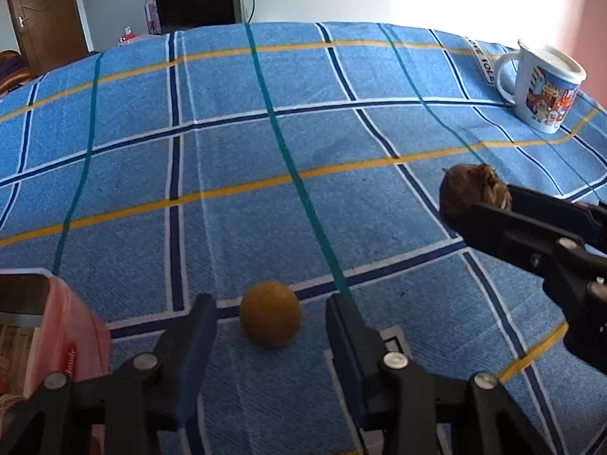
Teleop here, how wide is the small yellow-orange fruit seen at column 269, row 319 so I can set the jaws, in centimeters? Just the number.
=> 2.5
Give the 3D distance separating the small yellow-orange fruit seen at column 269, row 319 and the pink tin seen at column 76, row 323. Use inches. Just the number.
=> 3.1
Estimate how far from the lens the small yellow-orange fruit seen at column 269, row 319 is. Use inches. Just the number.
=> 4.6
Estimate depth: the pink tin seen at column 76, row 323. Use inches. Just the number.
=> 4.0
